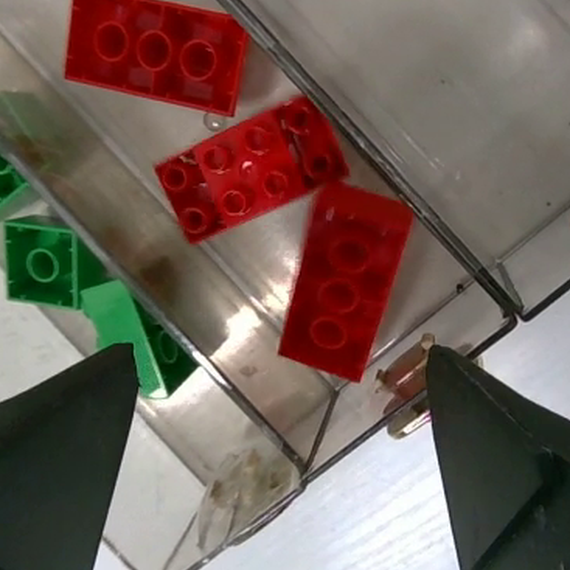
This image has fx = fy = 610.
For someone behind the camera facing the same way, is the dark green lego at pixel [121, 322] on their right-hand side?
no
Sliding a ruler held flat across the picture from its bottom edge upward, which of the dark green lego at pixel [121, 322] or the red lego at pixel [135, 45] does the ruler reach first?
the dark green lego
